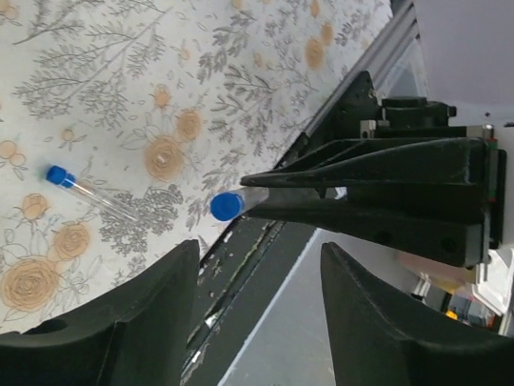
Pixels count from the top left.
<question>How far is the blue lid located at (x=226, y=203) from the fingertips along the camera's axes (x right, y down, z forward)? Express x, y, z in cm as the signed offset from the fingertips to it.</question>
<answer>(-1.6, -1.3, 4.0)</answer>
